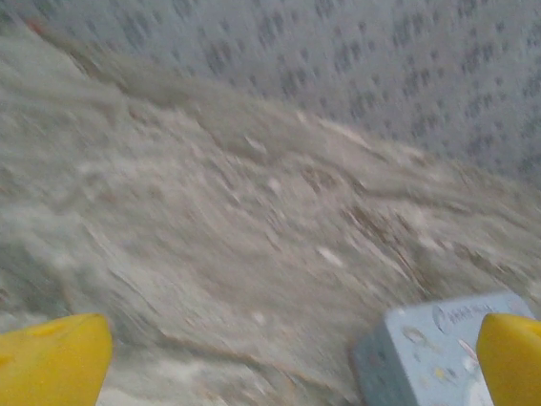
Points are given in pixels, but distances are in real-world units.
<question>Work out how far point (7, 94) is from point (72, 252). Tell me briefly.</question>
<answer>Point (7, 94) and point (72, 252) are 20.9 cm apart.</answer>
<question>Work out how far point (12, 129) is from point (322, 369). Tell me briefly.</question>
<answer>Point (12, 129) and point (322, 369) are 37.5 cm apart.</answer>
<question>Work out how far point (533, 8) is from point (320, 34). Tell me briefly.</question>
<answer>Point (533, 8) and point (320, 34) are 27.3 cm apart.</answer>
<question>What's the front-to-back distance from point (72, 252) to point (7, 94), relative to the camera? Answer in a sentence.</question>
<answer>Taking point (72, 252) as the reference, point (7, 94) is farther away by 7.9 cm.</answer>
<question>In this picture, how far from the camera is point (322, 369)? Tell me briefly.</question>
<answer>The distance between the lens and point (322, 369) is 33.0 cm.</answer>
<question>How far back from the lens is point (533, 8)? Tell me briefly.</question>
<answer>Point (533, 8) lies at roughly 45.7 cm from the camera.</answer>
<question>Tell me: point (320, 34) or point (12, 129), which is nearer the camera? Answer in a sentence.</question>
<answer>Between point (12, 129) and point (320, 34), the nearer to the camera turns out to be point (12, 129).</answer>
